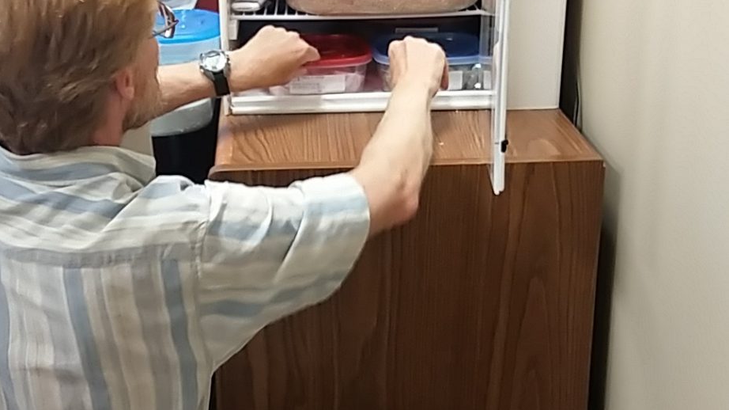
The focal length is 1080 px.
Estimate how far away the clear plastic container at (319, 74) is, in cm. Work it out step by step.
Edges: (269, 89), (362, 89)
True size ≈ 12.9 cm
Apparent size = 362 - 269 = 93 px
Distance from the camera = focal length × true size / apparent size = 1080 × 12.9 / 93 = 149.8 cm
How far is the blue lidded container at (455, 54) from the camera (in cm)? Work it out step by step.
Edges: (372, 59), (482, 57)
True size ≈ 15.4 cm
Apparent size = √((482 - 372)² + (59 - 57)²) = 110 px
Distance from the camera = focal length × true size / apparent size = 1080 × 15.4 / 110 = 151.2 cm
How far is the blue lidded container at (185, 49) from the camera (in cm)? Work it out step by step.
Edges: (191, 9), (181, 134)
True size ≈ 18.4 cm
Apparent size = √((191 - 181)² + (134 - 9)²) = 125 px
Distance from the camera = focal length × true size / apparent size = 1080 × 18.4 / 125 = 159.0 cm
